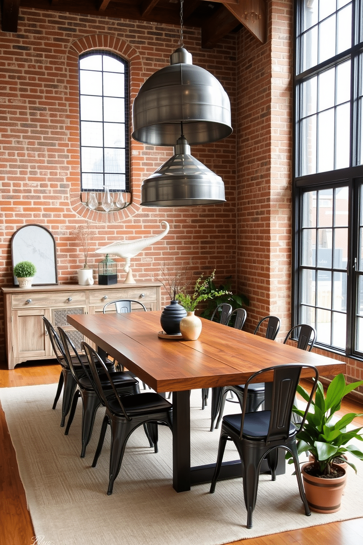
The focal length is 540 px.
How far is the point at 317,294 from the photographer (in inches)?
224

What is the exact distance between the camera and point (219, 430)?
412 cm

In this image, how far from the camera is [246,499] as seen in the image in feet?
9.09

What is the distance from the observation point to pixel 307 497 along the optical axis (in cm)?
293

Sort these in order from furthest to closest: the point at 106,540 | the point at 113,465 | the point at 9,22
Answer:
1. the point at 9,22
2. the point at 113,465
3. the point at 106,540

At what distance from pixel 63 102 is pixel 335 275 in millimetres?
3740

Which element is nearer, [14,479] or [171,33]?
[14,479]

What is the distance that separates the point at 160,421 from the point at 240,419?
505 mm

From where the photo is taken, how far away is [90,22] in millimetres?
6480

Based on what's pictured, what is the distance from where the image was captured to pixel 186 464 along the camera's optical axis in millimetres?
3102

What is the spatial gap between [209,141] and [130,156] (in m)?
3.36

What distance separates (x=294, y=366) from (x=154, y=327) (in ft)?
6.05

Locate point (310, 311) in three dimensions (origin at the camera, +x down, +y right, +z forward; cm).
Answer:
(42, 139, 586)

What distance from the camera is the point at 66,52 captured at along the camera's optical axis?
21.0 feet

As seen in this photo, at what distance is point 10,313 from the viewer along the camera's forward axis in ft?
19.3

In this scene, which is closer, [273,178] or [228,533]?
[228,533]

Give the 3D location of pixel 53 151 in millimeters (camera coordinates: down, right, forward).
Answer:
(-1438, -1525, 6449)

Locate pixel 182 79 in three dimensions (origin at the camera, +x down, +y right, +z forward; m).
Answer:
(-1.03, 0.00, 2.89)

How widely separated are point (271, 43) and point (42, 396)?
438 centimetres

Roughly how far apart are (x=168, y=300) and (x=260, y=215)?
1655 mm

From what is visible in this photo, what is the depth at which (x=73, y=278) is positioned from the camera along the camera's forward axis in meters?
6.58

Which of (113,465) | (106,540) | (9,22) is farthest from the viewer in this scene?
(9,22)

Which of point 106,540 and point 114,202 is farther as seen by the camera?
point 114,202
